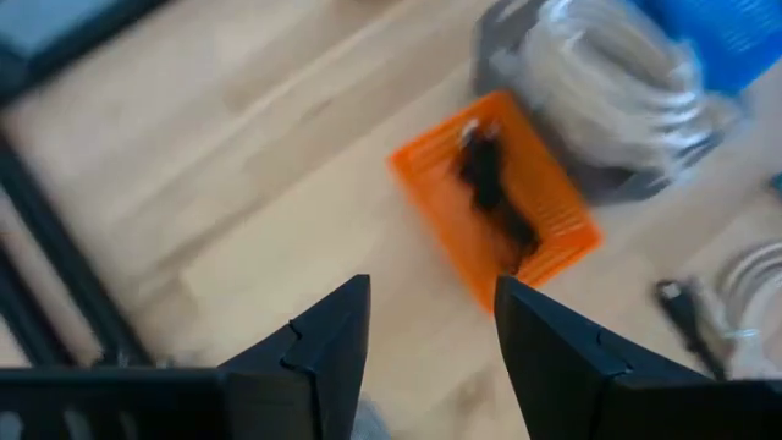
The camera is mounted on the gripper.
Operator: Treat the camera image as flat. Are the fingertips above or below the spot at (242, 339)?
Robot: above
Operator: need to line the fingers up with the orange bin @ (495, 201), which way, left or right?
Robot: right
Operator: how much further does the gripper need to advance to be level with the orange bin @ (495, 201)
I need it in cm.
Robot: 24.9 centimeters
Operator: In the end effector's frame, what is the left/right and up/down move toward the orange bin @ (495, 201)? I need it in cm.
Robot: 8.0 centimeters to the right, then 4.8 centimeters down
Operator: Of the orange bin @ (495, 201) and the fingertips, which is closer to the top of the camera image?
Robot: the orange bin @ (495, 201)
